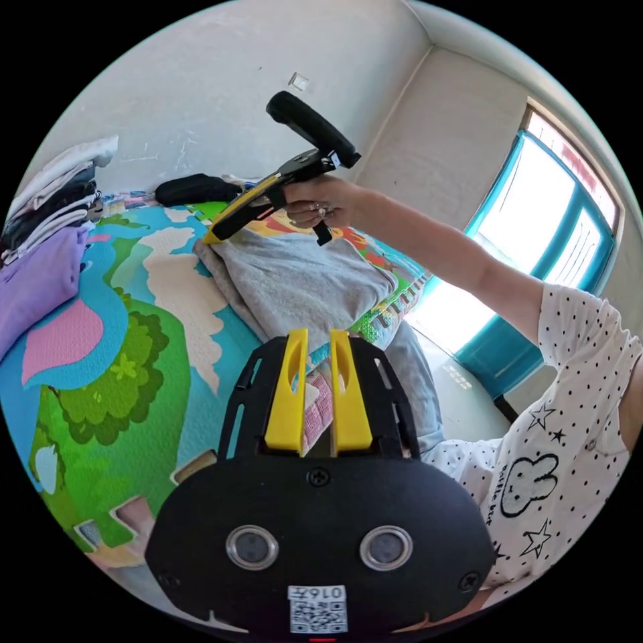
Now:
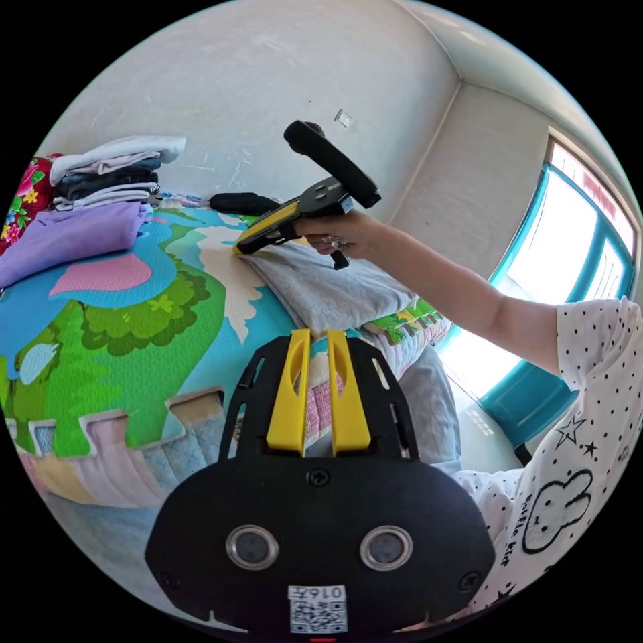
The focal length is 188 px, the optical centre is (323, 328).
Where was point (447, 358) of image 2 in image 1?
[421, 315]
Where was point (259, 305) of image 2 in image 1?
[223, 337]
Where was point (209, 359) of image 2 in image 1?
[191, 423]
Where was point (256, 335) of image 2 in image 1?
[228, 377]
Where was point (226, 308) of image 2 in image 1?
[190, 354]
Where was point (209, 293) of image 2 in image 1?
[167, 337]
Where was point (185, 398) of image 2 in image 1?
[184, 468]
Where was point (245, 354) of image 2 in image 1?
[223, 403]
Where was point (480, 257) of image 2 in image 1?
[450, 216]
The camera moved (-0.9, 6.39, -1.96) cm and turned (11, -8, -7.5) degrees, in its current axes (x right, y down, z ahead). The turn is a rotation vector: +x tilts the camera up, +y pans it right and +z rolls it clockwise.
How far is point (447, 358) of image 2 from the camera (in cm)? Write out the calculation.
Same point in image 1: (421, 315)
Lens distortion: too large to triangulate
Estimated depth ~ 180.7 cm
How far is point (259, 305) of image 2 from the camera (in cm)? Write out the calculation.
Same point in image 1: (223, 337)
Lens distortion: too large to triangulate
Estimated depth ~ 21.9 cm
